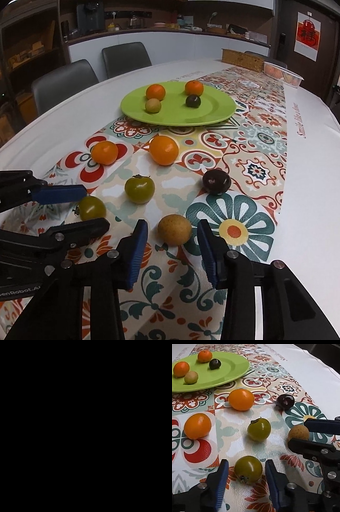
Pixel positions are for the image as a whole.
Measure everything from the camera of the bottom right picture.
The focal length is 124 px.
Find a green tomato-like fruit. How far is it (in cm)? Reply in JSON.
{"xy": [248, 469], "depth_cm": 10.8}
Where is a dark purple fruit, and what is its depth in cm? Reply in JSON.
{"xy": [285, 401], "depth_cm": 17.9}
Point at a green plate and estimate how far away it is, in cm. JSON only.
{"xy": [228, 375], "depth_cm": 23.4}
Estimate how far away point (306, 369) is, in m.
0.34
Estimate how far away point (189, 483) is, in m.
0.12
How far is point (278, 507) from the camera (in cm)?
6.5
